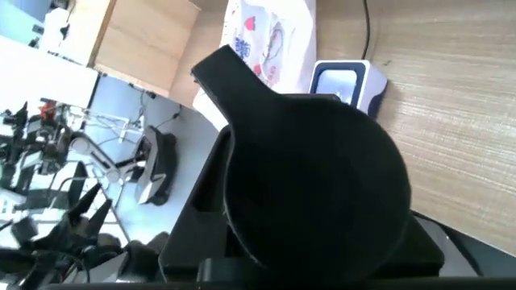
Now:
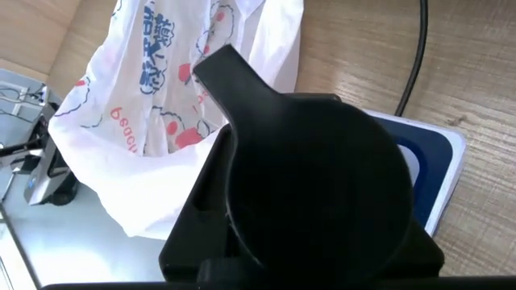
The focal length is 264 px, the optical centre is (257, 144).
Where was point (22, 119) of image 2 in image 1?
[129, 141]
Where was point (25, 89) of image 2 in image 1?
[128, 120]
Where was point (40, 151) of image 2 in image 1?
[144, 163]
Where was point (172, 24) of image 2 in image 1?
[249, 44]
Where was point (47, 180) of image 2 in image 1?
[150, 184]
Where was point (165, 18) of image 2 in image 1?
[245, 42]
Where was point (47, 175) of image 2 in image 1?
[150, 180]
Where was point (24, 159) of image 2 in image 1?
[133, 170]
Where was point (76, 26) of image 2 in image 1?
[185, 59]
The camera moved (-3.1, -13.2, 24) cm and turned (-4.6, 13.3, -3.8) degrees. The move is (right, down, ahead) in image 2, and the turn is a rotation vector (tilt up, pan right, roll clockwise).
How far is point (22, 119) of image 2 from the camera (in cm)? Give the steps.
Same point in image 1: (129, 141)
Lens distortion: small
Without the rotation = (129, 141) rotated by (4.6, -13.3, 3.8) degrees = (42, 105)
Disparity in x = 42 − 22 = 20 px
Pixels from centre = 42 − 257 = -215 px
Depth = (focal length × move right − pixels from centre × move ahead) / disparity = (264 × (-3.1) − (-215) × 24) / 20 = (-818.4 − (-5160)) / 20 = 4341.6 / 20 = 217.1 cm
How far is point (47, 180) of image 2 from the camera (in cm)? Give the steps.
Same point in image 1: (150, 184)
Lens distortion: small
Without the rotation = (150, 184) rotated by (4.6, -13.3, 3.8) degrees = (69, 156)
Disparity in y = 156 − 180 = -24 px
Pixels from centre = 156 − 144 = 12 px
Depth = (focal length × move down − pixels from centre × move ahead) / disparity = (264 × (-13.2) − 12 × 24) / (-24) = (-3484.8 − 288) / (-24) = -3772.8 / (-24) = 157.2 cm
